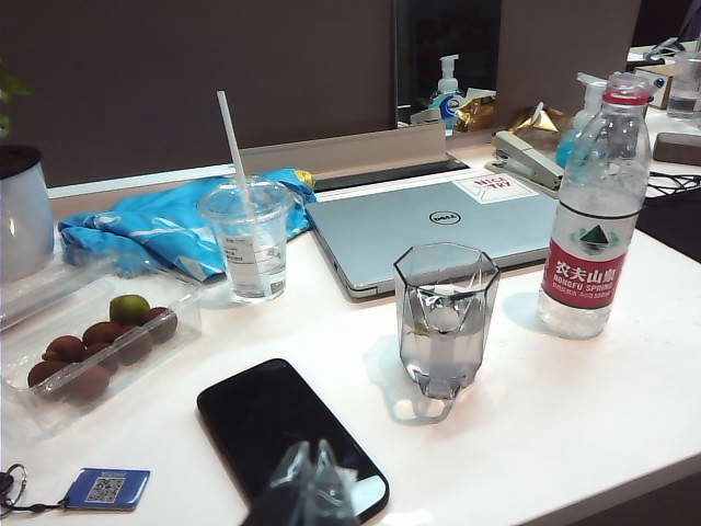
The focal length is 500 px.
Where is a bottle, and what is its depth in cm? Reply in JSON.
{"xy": [607, 170], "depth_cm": 38.4}
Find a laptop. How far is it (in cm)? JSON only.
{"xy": [490, 213], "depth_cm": 64.7}
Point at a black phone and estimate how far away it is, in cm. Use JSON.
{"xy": [259, 411], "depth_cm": 38.6}
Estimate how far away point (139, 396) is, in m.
0.42
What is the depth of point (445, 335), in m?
0.34
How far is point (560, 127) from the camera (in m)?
0.87
